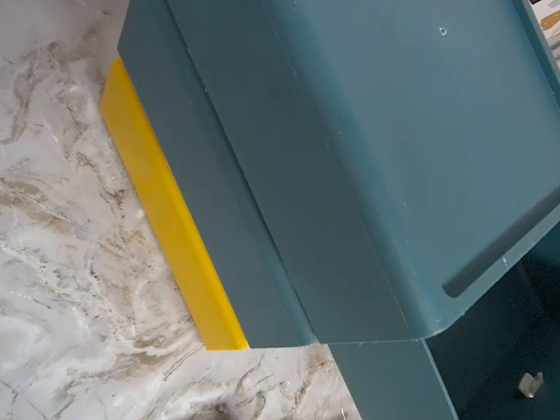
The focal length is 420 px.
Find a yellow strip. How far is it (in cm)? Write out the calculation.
Position in the image: (126, 119)
Opposite edges: (108, 79), (229, 349)
Size in pixels = sqrt((229 - 108)**2 + (349 - 79)**2) = 296 px
Real size ~ 19.5 cm
Distance from the camera = focal length * real size / size in pixels = 420 * 19.5 / 296 = 27.7 cm
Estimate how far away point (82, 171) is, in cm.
32.5
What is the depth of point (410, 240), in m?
0.153
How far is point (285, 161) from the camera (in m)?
0.178
